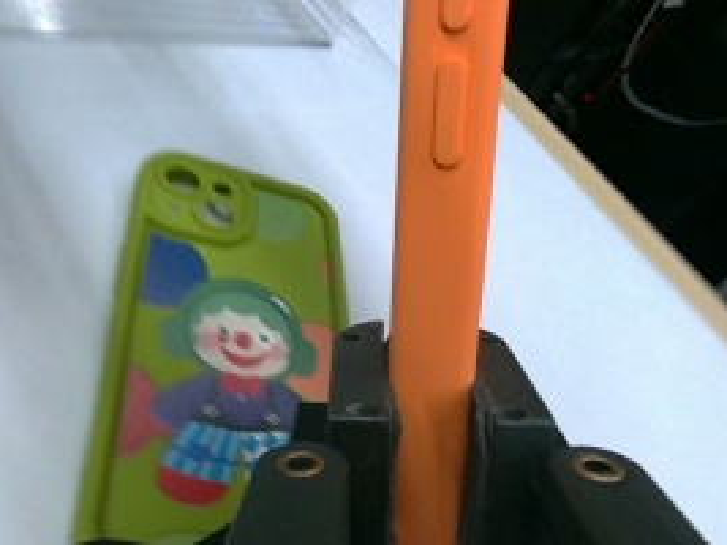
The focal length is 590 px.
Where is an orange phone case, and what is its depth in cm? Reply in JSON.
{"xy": [456, 28], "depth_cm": 6.9}
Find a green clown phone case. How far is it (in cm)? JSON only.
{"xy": [230, 320], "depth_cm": 18.6}
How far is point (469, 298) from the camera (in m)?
0.078
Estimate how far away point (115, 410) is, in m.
0.153
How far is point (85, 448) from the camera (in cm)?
15.5
